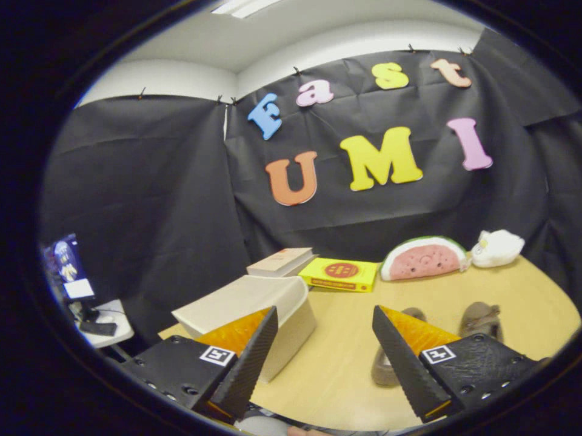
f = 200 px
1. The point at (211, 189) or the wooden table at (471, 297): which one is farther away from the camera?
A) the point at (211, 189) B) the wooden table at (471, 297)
A) the point at (211, 189)
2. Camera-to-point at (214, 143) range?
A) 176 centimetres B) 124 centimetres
B) 124 centimetres
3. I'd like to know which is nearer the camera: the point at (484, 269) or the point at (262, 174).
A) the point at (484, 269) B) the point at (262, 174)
A) the point at (484, 269)
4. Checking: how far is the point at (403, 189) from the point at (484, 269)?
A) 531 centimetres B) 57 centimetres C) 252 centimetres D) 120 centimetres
B) 57 centimetres
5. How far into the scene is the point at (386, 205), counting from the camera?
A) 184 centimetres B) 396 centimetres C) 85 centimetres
C) 85 centimetres
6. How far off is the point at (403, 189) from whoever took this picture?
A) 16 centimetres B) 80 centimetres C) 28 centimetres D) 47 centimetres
B) 80 centimetres
